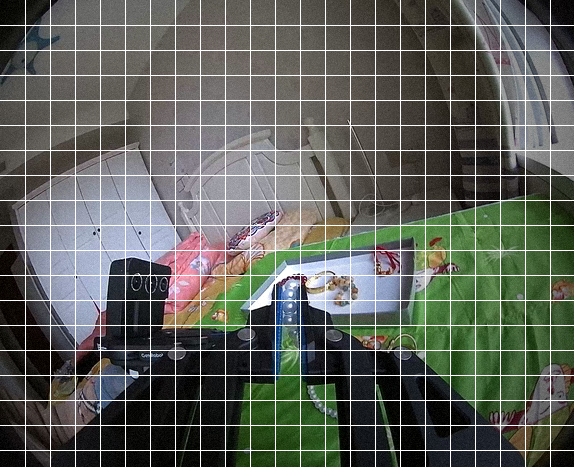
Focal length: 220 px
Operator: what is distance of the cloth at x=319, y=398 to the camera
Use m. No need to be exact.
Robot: 0.19 m
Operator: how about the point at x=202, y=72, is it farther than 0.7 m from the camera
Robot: yes
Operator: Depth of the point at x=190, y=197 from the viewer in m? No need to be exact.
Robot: 1.90 m
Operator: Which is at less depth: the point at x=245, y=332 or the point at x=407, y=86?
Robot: the point at x=245, y=332
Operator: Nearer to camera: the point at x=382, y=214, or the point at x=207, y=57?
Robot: the point at x=382, y=214
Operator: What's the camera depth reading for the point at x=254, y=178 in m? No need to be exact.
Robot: 1.38 m
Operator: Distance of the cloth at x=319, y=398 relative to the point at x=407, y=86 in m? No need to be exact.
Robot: 1.16 m
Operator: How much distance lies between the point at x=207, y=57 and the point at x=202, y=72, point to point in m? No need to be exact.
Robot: 0.13 m
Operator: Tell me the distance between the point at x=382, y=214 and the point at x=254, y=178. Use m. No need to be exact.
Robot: 0.84 m
